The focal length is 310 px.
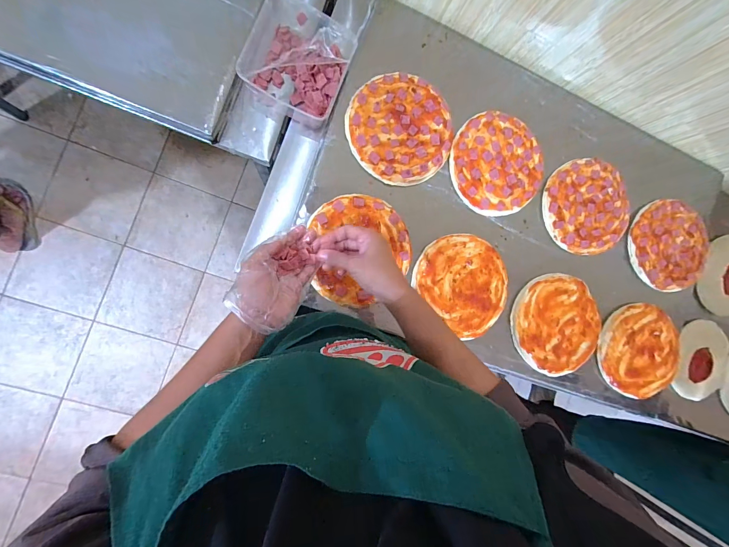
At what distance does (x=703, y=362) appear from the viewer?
80.2 centimetres

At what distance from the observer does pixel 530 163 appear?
63.5 cm

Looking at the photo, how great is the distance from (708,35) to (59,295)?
1833 mm

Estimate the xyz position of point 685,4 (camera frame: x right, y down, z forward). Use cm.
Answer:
(46.6, -39.0, 45.5)

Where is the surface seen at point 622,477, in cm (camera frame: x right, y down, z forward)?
(72.9, 57.5, 88.7)

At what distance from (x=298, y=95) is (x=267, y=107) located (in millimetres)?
61

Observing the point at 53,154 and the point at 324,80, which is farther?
the point at 53,154

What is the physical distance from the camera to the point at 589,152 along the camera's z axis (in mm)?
681

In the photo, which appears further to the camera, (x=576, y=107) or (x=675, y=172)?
(x=675, y=172)

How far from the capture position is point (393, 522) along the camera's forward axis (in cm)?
15.8

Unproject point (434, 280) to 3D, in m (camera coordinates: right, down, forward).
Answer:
(0.132, 0.013, 0.595)

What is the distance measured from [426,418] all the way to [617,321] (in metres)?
0.689

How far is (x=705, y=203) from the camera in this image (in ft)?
2.412

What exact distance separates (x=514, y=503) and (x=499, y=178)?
22.88 inches

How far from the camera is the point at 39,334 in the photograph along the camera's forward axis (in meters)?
1.160

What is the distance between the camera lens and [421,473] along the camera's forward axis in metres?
0.177

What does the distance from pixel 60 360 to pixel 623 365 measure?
5.725 feet

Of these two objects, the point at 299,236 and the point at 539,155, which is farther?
the point at 539,155

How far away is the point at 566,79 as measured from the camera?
0.644m

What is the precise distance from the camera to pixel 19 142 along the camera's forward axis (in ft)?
3.738

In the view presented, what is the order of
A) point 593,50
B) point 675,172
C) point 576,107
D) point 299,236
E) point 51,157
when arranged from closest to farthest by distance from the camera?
point 299,236 < point 593,50 < point 576,107 < point 675,172 < point 51,157

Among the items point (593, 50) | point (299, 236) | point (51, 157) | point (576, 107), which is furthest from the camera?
point (51, 157)

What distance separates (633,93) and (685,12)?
0.173 metres
